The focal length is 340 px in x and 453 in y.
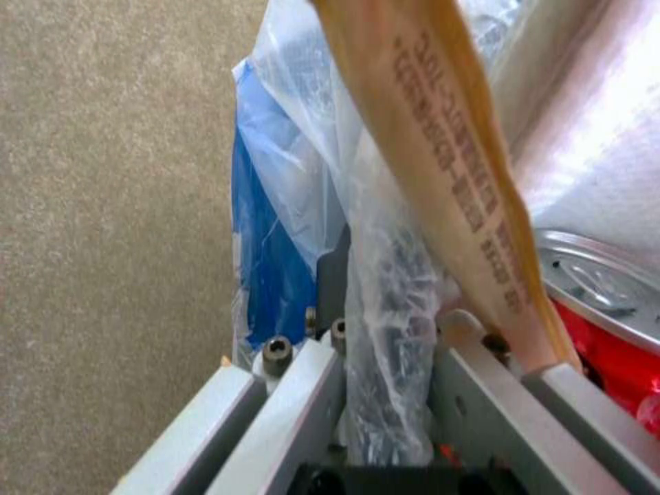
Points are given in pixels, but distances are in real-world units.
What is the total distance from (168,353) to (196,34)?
1.084 feet

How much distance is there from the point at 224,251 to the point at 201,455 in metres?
0.371

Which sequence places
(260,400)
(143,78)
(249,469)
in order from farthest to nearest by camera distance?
1. (143,78)
2. (260,400)
3. (249,469)

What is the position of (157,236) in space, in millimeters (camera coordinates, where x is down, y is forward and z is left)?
(-10, 385, 195)

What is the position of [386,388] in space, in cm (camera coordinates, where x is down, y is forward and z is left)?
(2.9, 9.3, -1.6)

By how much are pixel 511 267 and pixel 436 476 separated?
4.8cm

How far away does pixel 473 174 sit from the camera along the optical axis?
76 mm

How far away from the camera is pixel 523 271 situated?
91 mm

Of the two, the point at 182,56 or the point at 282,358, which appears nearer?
the point at 282,358

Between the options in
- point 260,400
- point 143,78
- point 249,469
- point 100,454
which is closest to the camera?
point 249,469

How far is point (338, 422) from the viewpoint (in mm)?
101

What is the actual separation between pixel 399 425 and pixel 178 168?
39.2cm

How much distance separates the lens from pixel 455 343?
3.65 inches

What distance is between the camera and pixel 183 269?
1.291 ft

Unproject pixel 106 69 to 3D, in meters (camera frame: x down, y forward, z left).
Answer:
(-0.160, 0.401, 0.265)

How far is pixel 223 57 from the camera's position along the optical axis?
19.07 inches

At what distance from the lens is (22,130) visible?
1.141ft

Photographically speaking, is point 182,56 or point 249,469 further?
point 182,56

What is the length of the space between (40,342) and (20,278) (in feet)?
0.166

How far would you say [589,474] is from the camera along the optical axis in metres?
0.062

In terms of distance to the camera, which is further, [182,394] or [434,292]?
[182,394]

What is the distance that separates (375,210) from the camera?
0.090 m
